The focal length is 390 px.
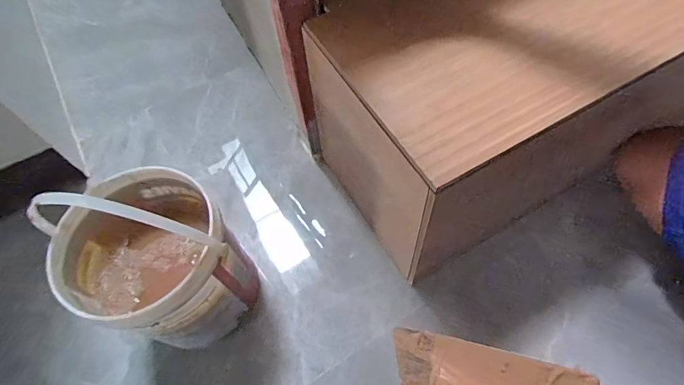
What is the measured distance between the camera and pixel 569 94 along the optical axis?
37.6 centimetres

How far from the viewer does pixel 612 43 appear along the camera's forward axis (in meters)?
0.41

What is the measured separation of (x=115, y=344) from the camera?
544mm

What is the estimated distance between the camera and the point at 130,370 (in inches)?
20.72

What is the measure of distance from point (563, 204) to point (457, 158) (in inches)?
13.64

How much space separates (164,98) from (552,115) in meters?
0.70

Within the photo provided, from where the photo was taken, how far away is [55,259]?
0.40 m

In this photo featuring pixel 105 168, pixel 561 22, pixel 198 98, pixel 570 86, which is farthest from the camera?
pixel 198 98

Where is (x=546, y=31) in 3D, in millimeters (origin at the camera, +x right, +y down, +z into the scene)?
(219, -172, 419)

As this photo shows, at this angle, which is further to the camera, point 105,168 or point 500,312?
point 105,168

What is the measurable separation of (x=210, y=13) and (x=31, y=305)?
69.3cm

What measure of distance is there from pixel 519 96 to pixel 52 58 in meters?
0.96

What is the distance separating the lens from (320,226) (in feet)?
2.04

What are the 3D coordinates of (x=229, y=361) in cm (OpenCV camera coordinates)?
(-15.3, 23.0, 53.2)

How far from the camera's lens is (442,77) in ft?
1.31

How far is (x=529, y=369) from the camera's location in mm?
212

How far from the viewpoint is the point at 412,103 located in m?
0.39

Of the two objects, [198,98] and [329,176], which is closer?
[329,176]

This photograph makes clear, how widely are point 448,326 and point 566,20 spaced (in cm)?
40.0

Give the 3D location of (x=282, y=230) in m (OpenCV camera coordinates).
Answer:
(-0.095, 0.061, 0.627)

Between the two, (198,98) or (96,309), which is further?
(198,98)

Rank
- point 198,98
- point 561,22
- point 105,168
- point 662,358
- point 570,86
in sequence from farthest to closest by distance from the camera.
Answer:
point 198,98, point 105,168, point 662,358, point 561,22, point 570,86

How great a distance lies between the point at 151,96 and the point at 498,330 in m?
0.75
